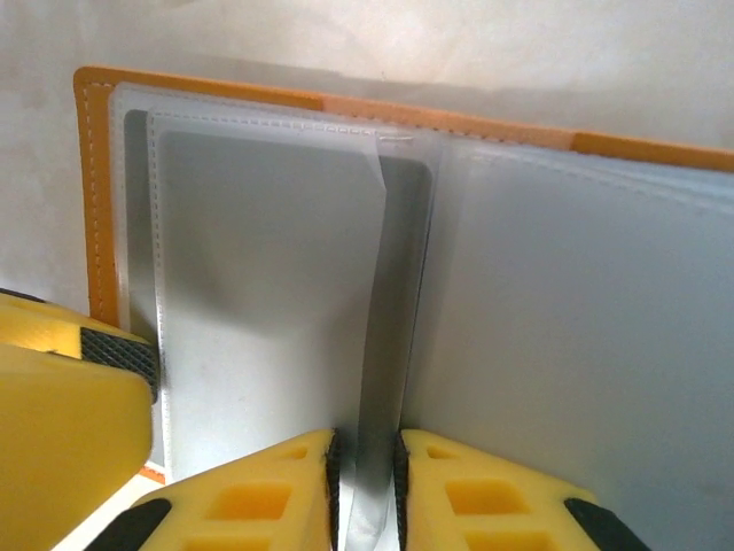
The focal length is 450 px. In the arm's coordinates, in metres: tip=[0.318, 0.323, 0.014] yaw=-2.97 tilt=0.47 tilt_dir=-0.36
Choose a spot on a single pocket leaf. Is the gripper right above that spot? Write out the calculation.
Single pocket leaf: pixel (379, 380)
Going straight down, the gripper lands at: (371, 449)
Error right in the picture: about 0.002 m
Error up in the picture: about 0.016 m
Picture right, in the arm's axes = (cos(yaw), sin(yaw)) = (cos(-2.97), sin(-2.97)) = (-0.985, -0.171)
Picture up, in the arm's axes = (-sin(yaw), cos(yaw)) = (0.171, -0.985)
Move = error right * picture right + error up * picture up = 0.002 * (-0.985, -0.171) + 0.016 * (0.171, -0.985) = (0.001, -0.016) m
New position = tip + move = (0.318, 0.323) + (0.001, -0.016) = (0.319, 0.307) m
Distance to move = sqrt(0.001^2 + (-0.016)^2) = 0.016 m
Lined up (within 0.02 m)? 0.016 < 0.02, so yes
